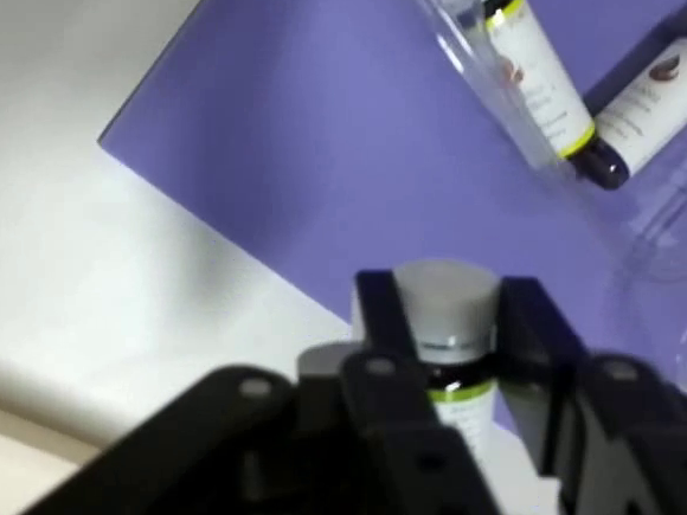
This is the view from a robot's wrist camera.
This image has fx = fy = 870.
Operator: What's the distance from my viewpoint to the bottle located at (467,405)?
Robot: About 6.5 in.
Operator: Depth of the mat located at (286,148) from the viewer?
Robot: About 11.0 in.
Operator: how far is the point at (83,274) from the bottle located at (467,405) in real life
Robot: About 5.8 in.
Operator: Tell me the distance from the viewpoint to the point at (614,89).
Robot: About 12.7 in.
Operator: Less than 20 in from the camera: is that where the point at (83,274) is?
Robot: Yes.
